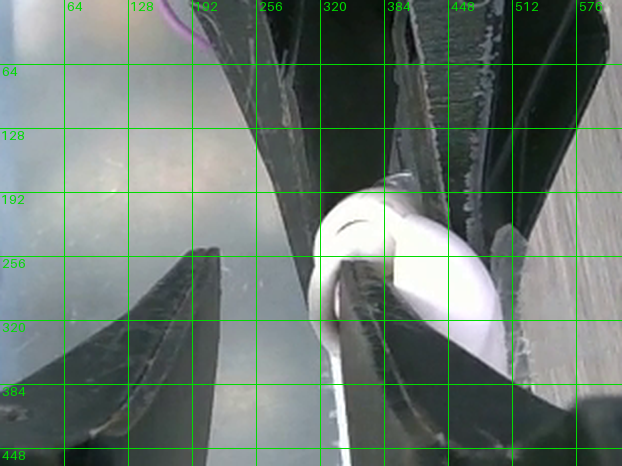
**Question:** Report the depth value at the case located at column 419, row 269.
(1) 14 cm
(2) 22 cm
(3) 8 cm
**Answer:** (1)

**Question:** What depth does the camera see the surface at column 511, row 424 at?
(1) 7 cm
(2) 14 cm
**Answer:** (1)

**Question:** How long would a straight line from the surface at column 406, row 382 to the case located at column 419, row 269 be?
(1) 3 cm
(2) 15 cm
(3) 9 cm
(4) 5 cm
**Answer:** (4)

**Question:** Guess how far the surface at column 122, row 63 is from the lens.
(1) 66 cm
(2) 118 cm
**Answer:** (1)

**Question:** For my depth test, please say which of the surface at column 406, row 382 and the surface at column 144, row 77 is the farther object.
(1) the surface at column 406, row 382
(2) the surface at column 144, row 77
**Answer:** (2)

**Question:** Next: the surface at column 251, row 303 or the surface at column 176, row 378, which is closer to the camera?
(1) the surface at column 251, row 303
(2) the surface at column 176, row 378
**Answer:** (2)

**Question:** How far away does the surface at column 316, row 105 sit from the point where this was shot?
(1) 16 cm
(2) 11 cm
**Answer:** (1)

